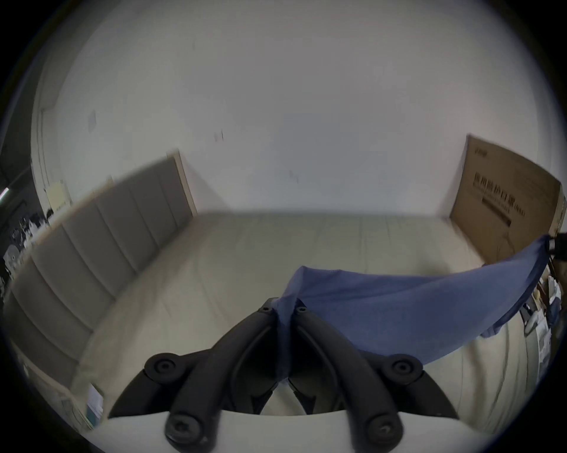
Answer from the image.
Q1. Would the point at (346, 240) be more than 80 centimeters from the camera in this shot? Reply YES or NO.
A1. NO.

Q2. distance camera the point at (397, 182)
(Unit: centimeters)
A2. 64.6 centimeters.

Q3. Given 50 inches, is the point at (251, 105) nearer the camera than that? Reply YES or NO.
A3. YES.

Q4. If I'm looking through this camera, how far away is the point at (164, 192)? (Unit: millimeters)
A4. 661 millimeters.

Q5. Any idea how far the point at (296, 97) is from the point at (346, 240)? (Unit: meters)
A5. 0.582 meters.

